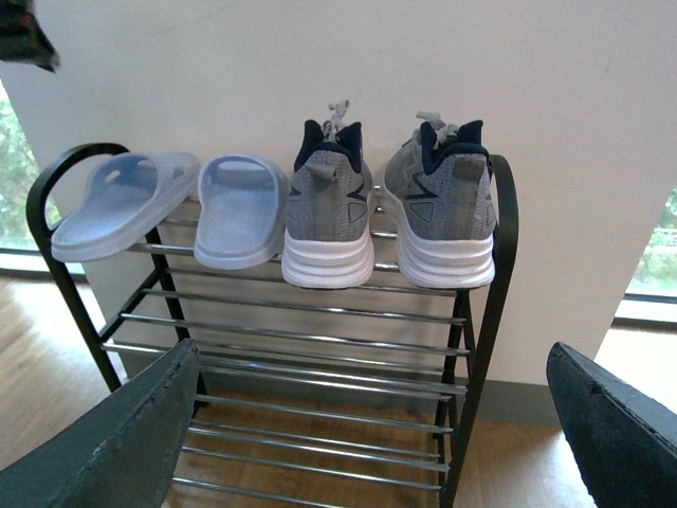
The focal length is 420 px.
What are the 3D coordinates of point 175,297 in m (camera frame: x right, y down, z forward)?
(-0.271, 0.064, 0.696)

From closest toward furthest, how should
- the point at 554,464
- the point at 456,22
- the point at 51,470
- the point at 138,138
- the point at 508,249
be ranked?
1. the point at 51,470
2. the point at 508,249
3. the point at 456,22
4. the point at 138,138
5. the point at 554,464

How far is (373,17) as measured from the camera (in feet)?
1.50

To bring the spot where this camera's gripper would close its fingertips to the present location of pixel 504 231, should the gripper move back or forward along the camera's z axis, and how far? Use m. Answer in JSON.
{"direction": "forward", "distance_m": 0.235}

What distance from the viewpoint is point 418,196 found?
0.35m

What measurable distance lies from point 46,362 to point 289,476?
0.70 meters

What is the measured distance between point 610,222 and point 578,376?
0.56 metres

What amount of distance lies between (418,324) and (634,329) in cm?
70.0

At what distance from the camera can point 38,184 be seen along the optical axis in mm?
446

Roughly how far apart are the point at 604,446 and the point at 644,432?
0.47 inches

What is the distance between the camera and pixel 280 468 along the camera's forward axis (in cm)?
78.2

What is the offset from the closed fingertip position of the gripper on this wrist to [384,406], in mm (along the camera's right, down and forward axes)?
(86, 282, 767)

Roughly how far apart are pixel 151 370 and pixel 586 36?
538 millimetres

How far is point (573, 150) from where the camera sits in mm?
509

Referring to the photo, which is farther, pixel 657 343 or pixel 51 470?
pixel 657 343

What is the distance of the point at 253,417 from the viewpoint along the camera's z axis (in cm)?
87.1

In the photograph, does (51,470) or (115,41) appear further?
(115,41)

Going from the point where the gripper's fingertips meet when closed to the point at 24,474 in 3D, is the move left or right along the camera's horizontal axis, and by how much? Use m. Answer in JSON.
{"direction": "left", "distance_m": 0.053}

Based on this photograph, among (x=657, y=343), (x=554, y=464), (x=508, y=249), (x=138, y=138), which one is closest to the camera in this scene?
(x=508, y=249)

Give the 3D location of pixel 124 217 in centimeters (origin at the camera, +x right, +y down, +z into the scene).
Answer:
(-23.3, -4.5, 45.5)

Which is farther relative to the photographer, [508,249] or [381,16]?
[381,16]

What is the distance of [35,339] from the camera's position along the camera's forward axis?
1106 millimetres

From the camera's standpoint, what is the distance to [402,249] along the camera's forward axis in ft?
1.25

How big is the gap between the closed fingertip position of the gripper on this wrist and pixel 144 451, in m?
0.05

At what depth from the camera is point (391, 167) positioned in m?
0.41

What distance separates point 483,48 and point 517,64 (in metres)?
0.04

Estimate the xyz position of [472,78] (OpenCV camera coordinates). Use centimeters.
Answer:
(15.2, -20.5, 47.7)
